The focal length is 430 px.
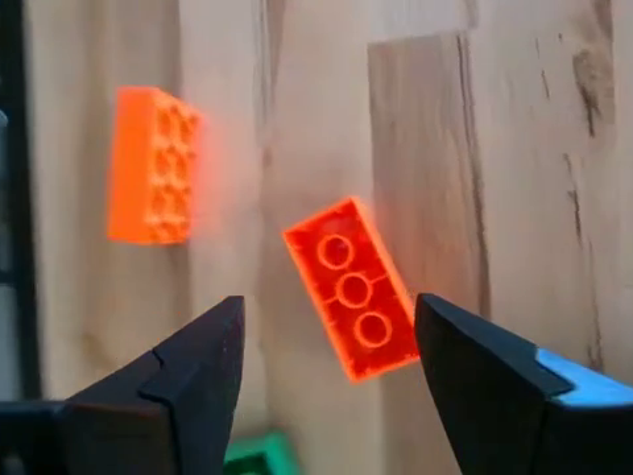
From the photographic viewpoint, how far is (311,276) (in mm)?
163

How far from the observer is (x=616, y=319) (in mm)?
162

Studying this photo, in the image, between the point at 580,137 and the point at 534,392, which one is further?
the point at 580,137

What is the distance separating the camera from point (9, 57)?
0.221 meters

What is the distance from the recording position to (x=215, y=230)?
19.7 cm

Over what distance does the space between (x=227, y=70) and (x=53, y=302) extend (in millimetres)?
151

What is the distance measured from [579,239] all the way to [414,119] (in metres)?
0.077

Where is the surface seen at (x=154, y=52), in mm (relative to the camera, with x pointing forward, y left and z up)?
(202, 78, 89)

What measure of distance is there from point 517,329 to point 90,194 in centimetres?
20.6

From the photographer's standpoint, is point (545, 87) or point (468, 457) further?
point (545, 87)

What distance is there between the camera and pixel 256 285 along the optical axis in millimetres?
193

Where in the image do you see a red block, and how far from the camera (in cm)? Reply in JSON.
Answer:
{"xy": [355, 289], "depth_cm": 16.0}

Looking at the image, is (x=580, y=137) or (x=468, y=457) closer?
(x=468, y=457)

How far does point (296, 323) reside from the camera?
0.621ft

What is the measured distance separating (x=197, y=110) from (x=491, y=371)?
17.1cm

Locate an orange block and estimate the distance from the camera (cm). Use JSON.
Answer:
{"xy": [150, 164], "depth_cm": 16.8}

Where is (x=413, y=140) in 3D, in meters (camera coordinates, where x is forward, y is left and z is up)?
(0.176, -0.039, 0.039)

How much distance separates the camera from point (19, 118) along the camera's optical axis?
0.725ft

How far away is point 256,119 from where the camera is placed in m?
0.191
